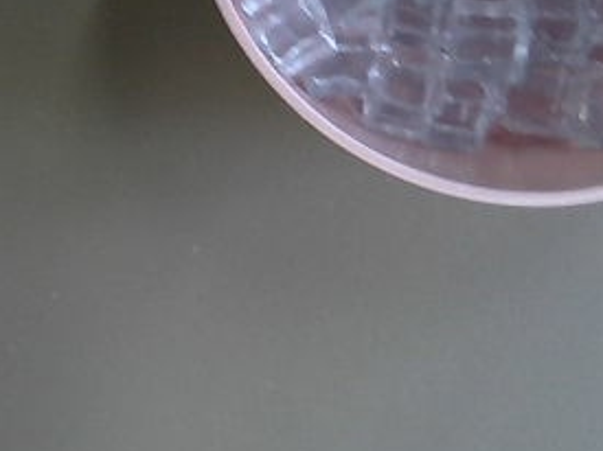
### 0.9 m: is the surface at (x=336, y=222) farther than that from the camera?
no

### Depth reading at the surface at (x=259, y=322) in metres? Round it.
0.41 m

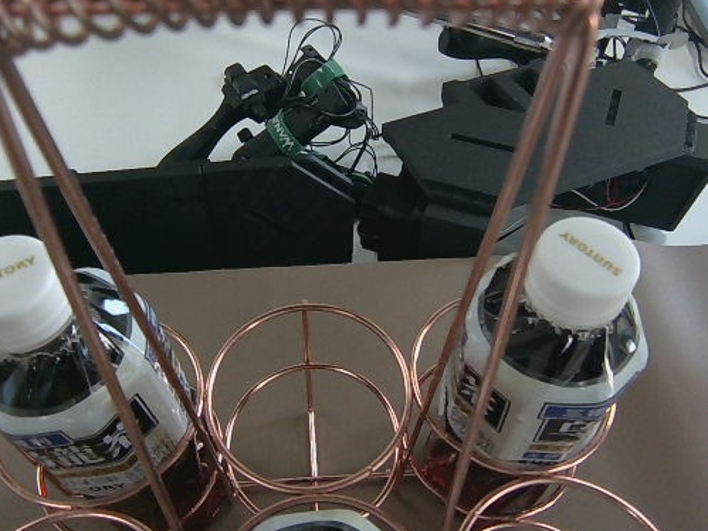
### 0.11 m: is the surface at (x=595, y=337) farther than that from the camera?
yes

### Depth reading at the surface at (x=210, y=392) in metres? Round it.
0.27 m

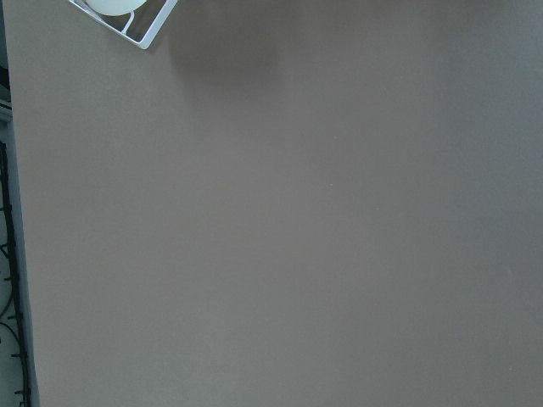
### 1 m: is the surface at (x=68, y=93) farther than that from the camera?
no

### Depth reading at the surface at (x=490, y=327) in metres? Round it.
0.36 m

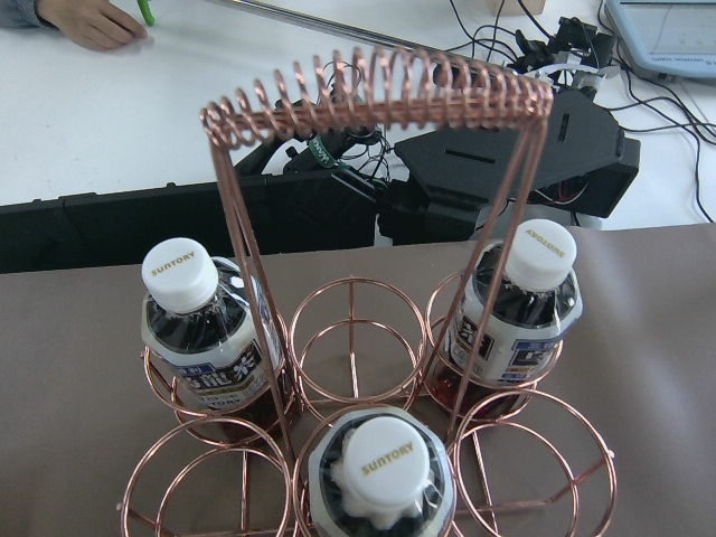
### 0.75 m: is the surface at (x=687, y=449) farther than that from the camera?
no

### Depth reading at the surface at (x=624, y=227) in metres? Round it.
0.66 m

